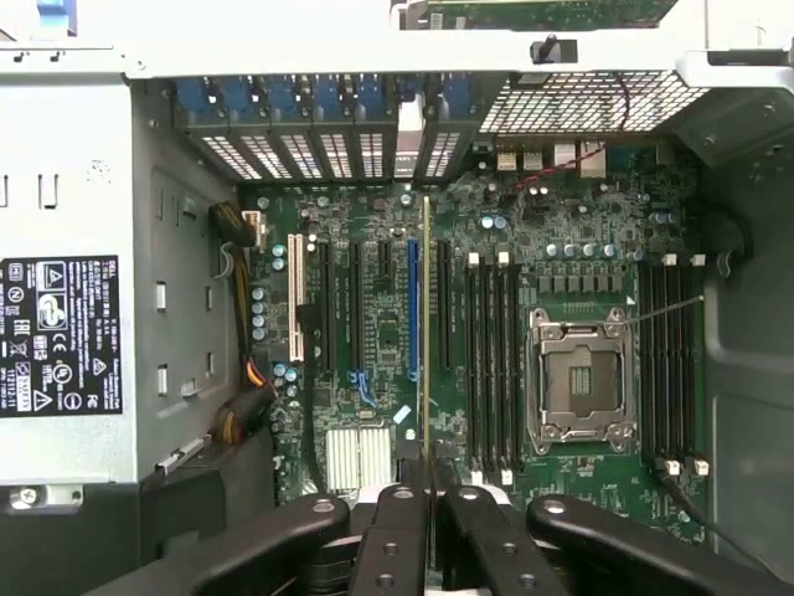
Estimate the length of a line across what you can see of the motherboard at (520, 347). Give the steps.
Physical span ≈ 31.4 cm
Edges: (256, 357), (701, 341)
Apparent span = sqrt((701 - 256)^2 + (357 - 341)^2) = 445 px
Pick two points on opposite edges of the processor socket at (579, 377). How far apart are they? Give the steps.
Physical span ≈ 8.3 cm
Edges: (578, 322), (581, 441)
Apparent span = sqrt((581 - 578)^2 + (441 - 322)^2) = 119 px
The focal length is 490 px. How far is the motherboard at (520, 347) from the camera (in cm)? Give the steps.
Depth = focal length * physical span / apparent span = 490 * 31.4 / 445 = 34.6 cm
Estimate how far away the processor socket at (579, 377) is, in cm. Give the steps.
Depth = focal length * physical span / apparent span = 490 * 8.3 / 119 = 34.2 cm
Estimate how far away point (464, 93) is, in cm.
22.8
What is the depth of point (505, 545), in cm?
8.6
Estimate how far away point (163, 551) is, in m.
0.21
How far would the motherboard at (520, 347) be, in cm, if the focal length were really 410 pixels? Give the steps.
Depth = focal length * physical span / apparent span = 410 * 31.4 / 445 = 28.9 cm
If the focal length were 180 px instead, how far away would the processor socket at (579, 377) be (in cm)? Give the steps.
Depth = focal length * physical span / apparent span = 180 * 8.3 / 119 = 12.6 cm
